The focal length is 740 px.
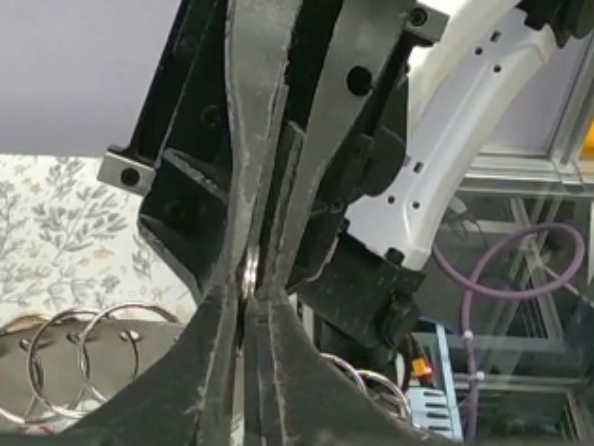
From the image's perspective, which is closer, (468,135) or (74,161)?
(468,135)

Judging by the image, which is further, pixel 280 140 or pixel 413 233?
pixel 413 233

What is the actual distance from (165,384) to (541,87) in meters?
0.788

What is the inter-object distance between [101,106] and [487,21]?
0.522m

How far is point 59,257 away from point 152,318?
0.125 metres

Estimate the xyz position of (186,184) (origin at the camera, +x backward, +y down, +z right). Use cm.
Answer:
(-21.1, -1.1, -3.2)

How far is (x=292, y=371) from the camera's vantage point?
0.322ft

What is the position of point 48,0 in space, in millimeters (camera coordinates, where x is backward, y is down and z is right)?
(-744, -230, -258)

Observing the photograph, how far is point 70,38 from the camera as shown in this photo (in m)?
0.773

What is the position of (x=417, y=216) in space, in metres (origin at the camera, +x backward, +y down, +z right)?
(-0.524, -0.005, 0.084)

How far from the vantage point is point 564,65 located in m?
0.790

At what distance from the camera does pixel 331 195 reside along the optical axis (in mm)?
226

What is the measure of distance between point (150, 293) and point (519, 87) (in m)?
0.371

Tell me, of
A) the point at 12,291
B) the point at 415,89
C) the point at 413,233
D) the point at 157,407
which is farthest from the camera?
the point at 12,291

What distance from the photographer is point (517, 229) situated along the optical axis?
805mm

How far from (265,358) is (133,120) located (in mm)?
778

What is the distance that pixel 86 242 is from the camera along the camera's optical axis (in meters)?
0.727

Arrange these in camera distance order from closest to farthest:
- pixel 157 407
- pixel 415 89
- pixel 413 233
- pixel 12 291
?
pixel 157 407, pixel 415 89, pixel 413 233, pixel 12 291

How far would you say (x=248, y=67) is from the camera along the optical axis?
0.600ft

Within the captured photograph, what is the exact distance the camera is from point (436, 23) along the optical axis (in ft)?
0.763

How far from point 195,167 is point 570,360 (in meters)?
0.548

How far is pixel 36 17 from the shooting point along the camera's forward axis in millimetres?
755

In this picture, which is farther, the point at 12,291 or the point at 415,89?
the point at 12,291
